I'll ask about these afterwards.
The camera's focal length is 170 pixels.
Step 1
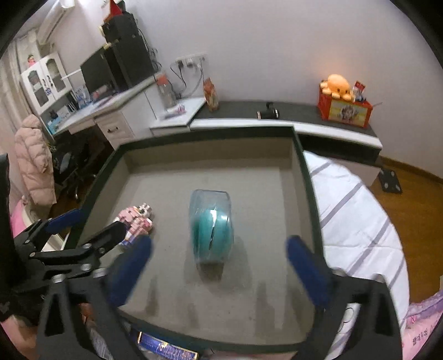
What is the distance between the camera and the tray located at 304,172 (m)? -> 0.154 m
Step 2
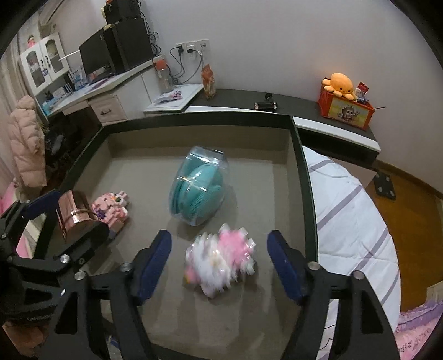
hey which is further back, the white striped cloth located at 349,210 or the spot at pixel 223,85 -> The spot at pixel 223,85
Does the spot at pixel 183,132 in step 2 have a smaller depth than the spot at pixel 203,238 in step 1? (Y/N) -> N
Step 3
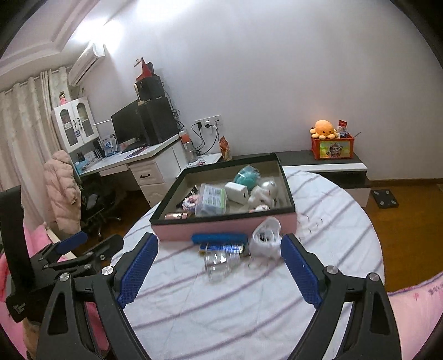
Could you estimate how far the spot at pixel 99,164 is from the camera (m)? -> 1.676 m
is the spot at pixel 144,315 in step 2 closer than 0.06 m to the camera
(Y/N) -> N
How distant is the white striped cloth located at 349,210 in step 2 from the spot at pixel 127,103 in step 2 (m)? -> 1.101 m
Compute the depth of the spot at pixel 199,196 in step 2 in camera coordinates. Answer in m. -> 0.139 m
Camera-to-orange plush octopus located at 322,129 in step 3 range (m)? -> 0.962 m
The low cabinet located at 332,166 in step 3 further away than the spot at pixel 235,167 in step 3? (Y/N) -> Y
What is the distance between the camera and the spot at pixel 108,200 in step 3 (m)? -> 1.682 m
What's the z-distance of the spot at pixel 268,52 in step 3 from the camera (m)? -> 0.938 m
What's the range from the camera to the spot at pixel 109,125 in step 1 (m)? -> 0.883 m
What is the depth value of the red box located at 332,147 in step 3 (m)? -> 0.986 m
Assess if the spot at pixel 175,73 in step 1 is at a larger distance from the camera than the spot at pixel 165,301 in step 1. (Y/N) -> Y
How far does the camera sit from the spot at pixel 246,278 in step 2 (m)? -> 0.132 m
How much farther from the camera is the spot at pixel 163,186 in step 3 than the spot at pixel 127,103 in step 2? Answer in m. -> 0.460 m
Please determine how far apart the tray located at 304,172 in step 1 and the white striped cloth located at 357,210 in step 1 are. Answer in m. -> 0.096 m
